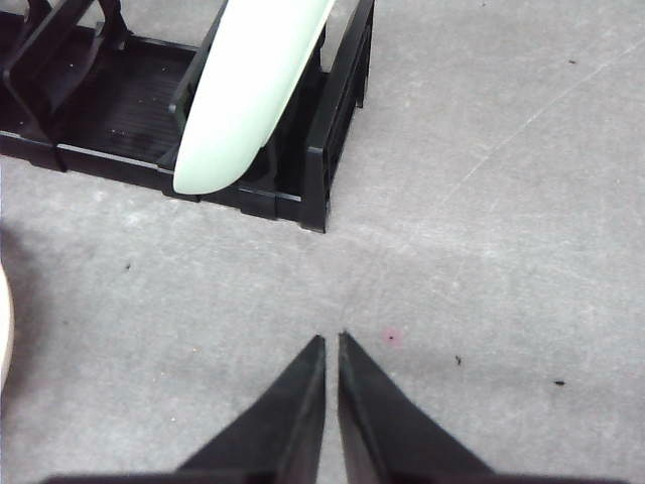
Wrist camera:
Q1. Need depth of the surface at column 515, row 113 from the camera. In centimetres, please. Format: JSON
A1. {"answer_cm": 32.5}

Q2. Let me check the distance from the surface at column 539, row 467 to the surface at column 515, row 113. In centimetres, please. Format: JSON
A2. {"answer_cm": 22.7}

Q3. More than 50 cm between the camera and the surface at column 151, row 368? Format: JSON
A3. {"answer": false}

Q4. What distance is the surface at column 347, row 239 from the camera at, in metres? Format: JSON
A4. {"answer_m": 0.278}

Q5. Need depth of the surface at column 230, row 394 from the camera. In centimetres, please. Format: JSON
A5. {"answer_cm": 23.5}

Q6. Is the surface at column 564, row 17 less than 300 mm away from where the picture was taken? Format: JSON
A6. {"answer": false}

